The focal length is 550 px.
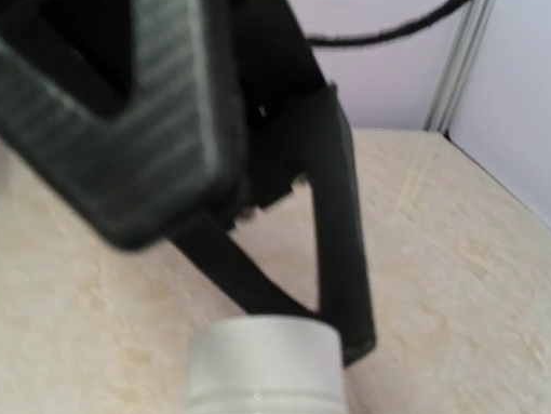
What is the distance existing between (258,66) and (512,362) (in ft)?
1.395

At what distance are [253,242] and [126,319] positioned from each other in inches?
6.37

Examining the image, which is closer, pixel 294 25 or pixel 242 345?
pixel 242 345

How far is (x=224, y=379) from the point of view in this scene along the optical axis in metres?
0.085

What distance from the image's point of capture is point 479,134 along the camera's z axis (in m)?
0.882

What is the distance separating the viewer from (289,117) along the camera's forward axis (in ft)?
0.519

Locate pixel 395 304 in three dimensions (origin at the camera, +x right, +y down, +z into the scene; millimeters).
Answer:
(111, 89, 500)

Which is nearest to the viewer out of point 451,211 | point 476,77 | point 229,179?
point 229,179

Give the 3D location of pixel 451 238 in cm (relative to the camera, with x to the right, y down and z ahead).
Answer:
(20.3, 3.6, 62.2)

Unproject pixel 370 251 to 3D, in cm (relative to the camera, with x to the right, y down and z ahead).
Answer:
(9.7, 4.6, 56.4)

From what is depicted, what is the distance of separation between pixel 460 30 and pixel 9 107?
0.913 metres

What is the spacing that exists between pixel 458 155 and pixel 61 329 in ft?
2.178

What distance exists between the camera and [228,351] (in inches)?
3.43

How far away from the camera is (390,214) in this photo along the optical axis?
25.14 inches

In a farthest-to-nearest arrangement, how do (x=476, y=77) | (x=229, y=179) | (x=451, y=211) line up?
(x=476, y=77), (x=451, y=211), (x=229, y=179)

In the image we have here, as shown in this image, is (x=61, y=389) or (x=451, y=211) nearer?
(x=61, y=389)

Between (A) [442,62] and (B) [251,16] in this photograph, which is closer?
(B) [251,16]

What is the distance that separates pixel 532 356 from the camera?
47.7 centimetres

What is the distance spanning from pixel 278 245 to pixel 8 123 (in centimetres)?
47.7

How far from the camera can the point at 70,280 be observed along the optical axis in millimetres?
433

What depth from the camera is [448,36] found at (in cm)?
87.6

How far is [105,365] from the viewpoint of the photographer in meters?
0.369

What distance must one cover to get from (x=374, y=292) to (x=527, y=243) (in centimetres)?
26.7
